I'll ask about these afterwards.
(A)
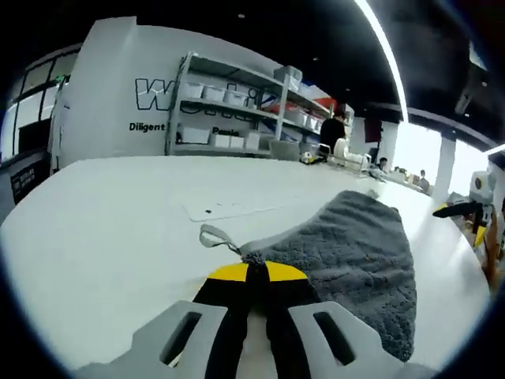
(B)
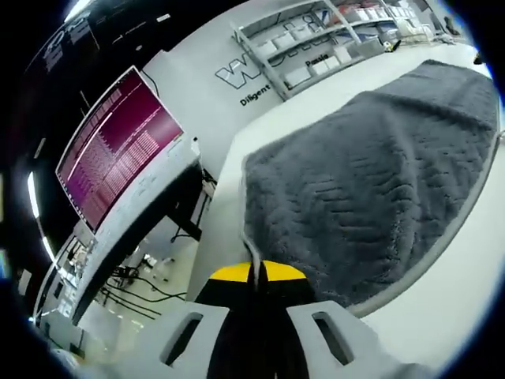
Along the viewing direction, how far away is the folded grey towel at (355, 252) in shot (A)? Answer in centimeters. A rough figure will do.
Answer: Approx. 15 centimetres
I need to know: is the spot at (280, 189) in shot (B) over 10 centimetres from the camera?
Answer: Yes
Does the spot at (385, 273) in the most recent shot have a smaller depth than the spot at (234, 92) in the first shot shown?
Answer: Yes
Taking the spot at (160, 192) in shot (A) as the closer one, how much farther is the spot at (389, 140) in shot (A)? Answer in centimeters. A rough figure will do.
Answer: Approx. 383 centimetres
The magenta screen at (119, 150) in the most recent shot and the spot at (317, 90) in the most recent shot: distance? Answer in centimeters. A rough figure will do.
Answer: Approx. 81 centimetres
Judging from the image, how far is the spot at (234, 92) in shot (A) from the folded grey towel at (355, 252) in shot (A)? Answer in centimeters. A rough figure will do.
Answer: Approx. 234 centimetres
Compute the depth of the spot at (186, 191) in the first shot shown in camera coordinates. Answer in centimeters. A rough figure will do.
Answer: Approx. 32 centimetres
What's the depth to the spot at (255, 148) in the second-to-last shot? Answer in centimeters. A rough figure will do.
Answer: Approx. 254 centimetres
